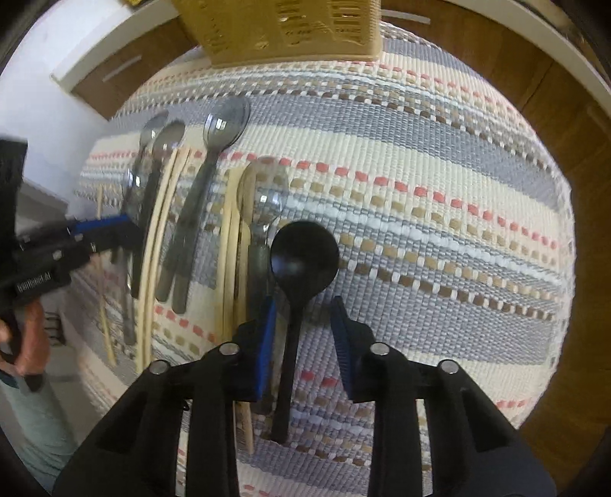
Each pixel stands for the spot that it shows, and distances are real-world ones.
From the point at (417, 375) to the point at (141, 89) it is 42.6 cm.
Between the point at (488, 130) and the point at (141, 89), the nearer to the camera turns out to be the point at (488, 130).
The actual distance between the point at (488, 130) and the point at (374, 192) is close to 12.4 cm.
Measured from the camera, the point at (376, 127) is 14.4 cm away.
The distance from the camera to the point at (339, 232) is 13.6 cm.
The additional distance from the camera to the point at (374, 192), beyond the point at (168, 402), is 8.3 cm.
